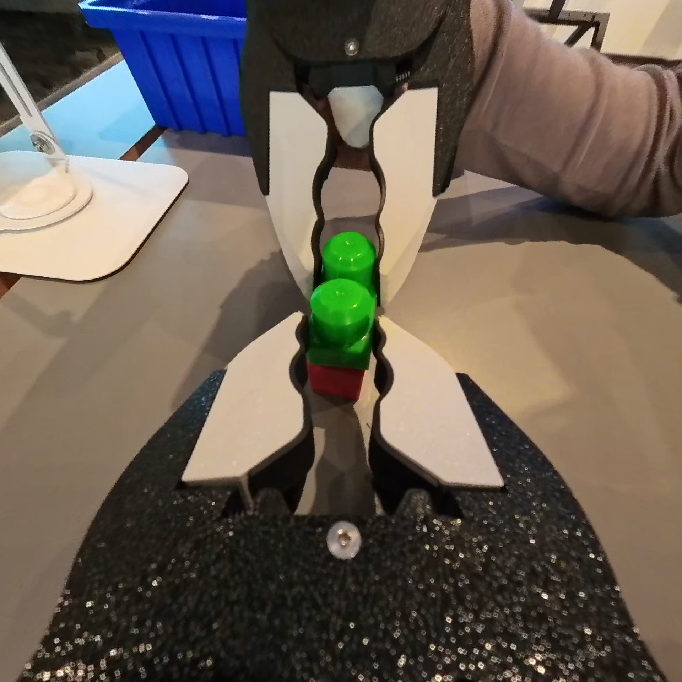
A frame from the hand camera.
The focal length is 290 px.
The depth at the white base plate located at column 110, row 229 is 253 mm.
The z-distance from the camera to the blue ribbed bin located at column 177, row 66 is 298 mm.
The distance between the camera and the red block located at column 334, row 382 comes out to 162 mm.
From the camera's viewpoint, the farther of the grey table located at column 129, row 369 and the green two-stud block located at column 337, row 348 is the grey table.
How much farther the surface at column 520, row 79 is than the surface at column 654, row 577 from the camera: 56 mm.
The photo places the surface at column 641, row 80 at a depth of 207 mm.
